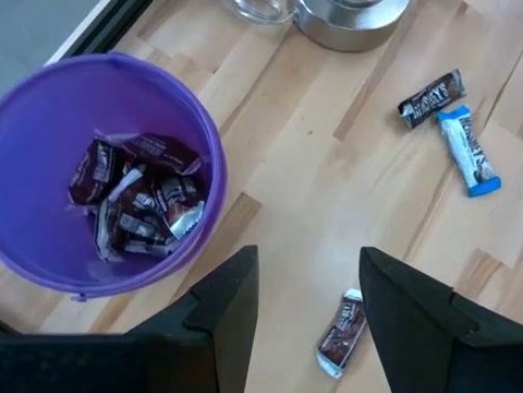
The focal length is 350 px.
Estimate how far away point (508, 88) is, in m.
0.377
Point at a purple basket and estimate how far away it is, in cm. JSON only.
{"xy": [107, 94], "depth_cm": 25.2}
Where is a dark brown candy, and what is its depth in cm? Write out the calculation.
Position in the image: (339, 340)
Opposite edges: (330, 325), (358, 339)
Size in pixels = sqrt((358 - 330)^2 + (339 - 325)^2) = 31 px
Actual size: about 2.7 cm
Depth = focal length * actual size / size in pixels = 350 * 2.7 / 31 = 30.5 cm
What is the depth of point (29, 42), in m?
1.197
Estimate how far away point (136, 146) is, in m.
0.288
